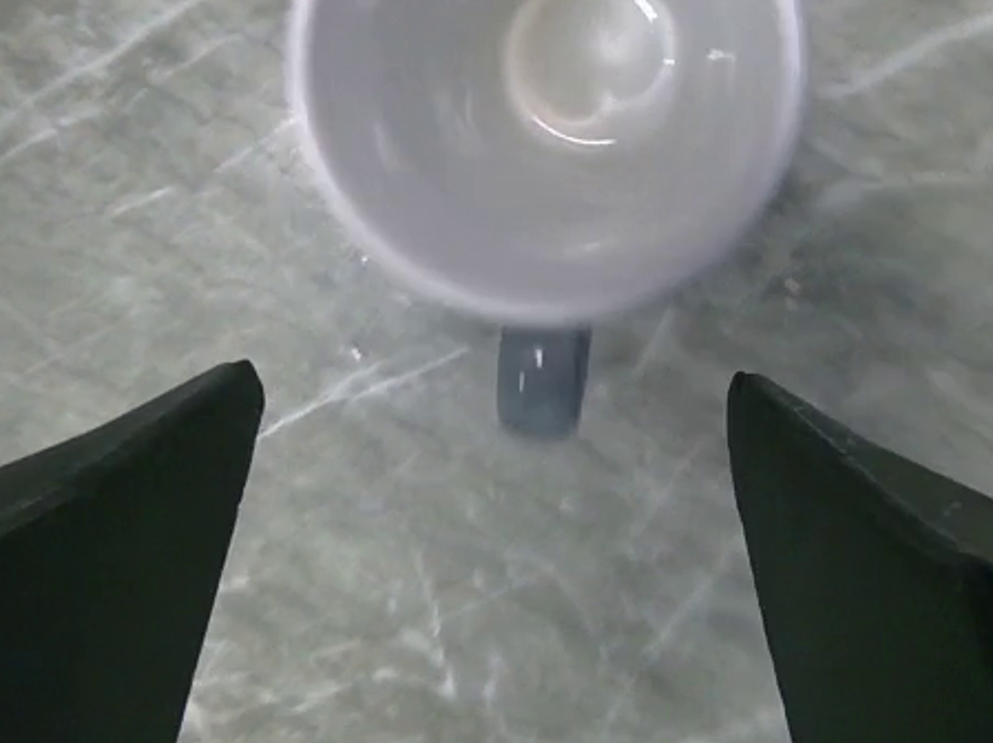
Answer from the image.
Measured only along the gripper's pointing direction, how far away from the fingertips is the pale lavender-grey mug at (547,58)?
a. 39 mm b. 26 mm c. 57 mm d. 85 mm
d.
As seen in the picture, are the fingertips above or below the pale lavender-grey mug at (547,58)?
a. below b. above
a.
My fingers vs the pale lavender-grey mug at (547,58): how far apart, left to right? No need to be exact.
10 mm to the right
